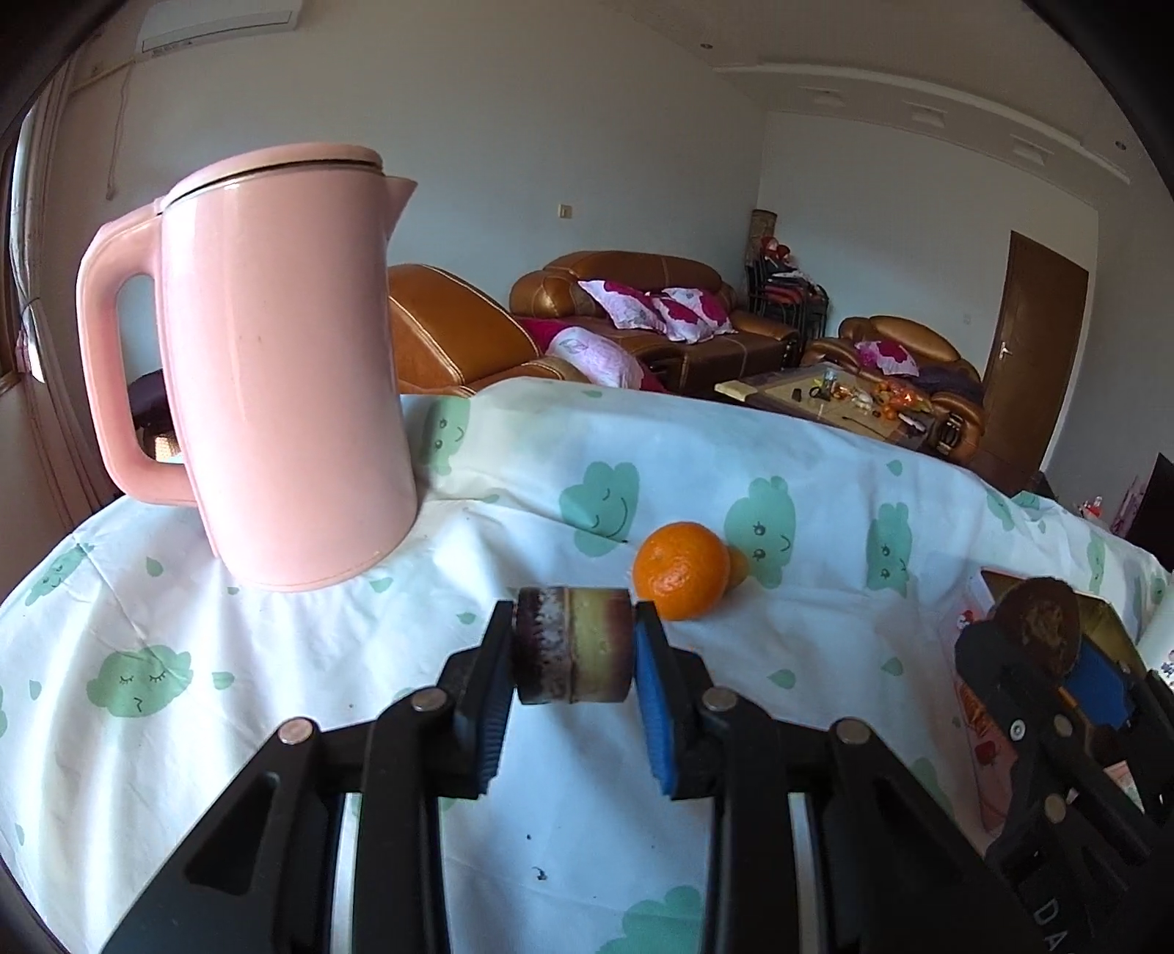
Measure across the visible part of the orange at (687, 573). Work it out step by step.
True size ≈ 4.6 cm
Edges: (645, 538), (720, 601)
Size in pixels = sqrt((720 - 645)^2 + (601 - 538)^2) = 98 px
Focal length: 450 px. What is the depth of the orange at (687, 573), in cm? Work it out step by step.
Distance from the camera = focal length * true size / size in pixels = 450 * 4.6 / 98 = 21.1 cm
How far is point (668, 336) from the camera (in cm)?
227.8
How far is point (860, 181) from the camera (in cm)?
272.6
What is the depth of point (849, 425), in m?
1.405
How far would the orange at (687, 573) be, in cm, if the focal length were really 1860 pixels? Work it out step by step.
Distance from the camera = focal length * true size / size in pixels = 1860 * 4.6 / 98 = 87.3 cm
